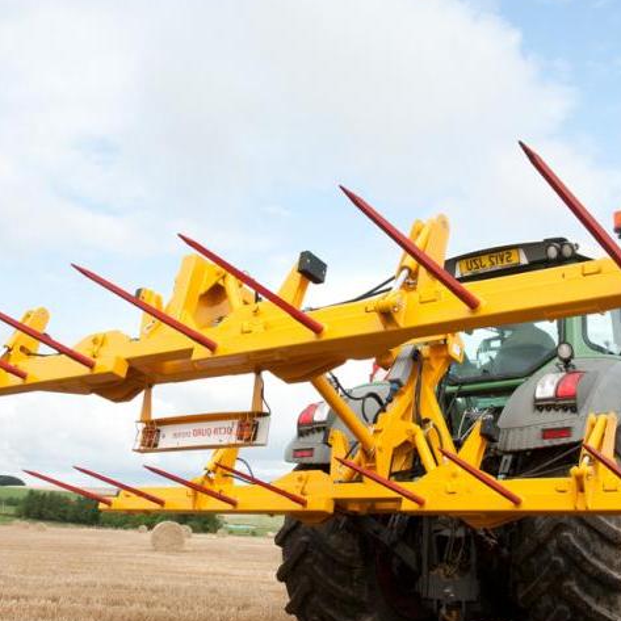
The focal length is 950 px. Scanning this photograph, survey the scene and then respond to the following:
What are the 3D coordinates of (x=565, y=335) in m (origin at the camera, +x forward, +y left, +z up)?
(5.27, -1.42, -0.14)

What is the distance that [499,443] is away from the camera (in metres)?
4.49

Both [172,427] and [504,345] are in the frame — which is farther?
[504,345]

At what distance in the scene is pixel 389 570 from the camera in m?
5.24

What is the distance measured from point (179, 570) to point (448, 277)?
10329 mm

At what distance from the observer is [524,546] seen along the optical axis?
4.27 meters

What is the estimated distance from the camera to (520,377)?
5.29 m

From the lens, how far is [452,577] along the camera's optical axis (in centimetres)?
464

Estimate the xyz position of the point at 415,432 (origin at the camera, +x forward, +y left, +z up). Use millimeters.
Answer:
(4496, -501, -583)

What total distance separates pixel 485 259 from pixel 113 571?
7846mm

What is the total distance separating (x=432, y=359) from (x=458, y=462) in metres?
1.03

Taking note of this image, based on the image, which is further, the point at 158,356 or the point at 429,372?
the point at 429,372

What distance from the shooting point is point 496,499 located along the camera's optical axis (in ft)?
12.9

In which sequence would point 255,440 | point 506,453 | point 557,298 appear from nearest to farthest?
1. point 557,298
2. point 255,440
3. point 506,453

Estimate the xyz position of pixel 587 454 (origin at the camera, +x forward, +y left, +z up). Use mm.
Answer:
(3872, -1143, -596)

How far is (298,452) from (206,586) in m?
4.86

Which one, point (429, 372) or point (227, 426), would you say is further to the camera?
point (429, 372)

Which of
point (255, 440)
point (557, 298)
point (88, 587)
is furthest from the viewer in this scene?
point (88, 587)

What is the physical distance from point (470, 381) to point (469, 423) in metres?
0.32

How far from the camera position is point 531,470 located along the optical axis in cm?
450

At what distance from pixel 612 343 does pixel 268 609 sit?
3536 millimetres

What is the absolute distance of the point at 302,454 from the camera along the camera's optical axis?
535cm

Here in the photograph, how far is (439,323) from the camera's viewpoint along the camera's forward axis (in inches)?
131
